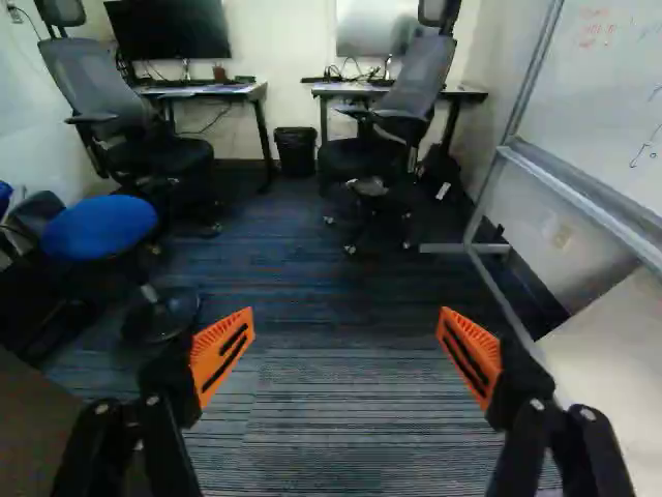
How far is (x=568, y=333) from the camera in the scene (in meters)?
0.906

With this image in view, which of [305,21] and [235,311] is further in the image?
[305,21]

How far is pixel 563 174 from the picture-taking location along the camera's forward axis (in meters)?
0.795

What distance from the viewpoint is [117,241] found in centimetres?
74.9

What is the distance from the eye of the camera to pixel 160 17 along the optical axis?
5.385 feet

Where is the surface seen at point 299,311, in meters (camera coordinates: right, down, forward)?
(-0.201, 0.258, 1.216)

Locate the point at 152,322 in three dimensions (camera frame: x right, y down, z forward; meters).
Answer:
(-0.798, 0.271, 1.042)

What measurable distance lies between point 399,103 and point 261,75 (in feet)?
4.675

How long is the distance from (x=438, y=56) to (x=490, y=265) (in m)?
1.115

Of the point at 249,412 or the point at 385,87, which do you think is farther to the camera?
the point at 385,87

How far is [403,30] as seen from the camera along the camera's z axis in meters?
1.759

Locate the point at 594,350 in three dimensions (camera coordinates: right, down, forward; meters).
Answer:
(0.866, 0.312, 0.814)

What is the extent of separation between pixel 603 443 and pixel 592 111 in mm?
1006

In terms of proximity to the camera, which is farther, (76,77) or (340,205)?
(340,205)

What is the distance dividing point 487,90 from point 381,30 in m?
0.882

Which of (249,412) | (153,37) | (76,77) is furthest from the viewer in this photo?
(153,37)

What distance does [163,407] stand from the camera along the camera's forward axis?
101 mm

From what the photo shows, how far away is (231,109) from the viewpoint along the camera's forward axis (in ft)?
7.203

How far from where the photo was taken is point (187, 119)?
7.402ft

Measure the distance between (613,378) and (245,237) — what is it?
183.6 cm

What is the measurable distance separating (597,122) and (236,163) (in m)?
2.633

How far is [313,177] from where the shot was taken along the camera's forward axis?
2.426m

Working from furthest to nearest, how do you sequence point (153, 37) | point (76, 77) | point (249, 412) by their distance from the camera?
point (153, 37) → point (76, 77) → point (249, 412)
